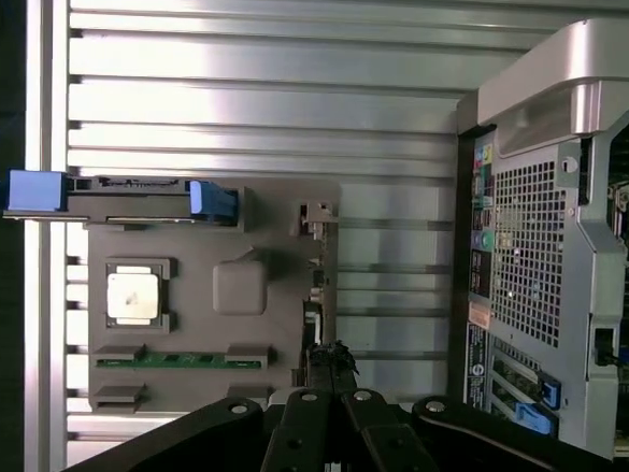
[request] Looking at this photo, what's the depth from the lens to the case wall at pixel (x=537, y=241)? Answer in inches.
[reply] Roughly 10.6 inches
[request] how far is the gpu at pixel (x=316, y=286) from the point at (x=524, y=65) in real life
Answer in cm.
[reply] Roughly 19.9 centimeters
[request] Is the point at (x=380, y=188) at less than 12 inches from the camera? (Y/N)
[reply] N
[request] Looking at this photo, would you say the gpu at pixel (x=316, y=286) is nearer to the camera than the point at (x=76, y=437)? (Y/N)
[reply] Y
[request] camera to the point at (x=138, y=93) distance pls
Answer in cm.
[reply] Roughly 37.1 centimeters
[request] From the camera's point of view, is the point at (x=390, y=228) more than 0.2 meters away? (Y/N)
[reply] Y
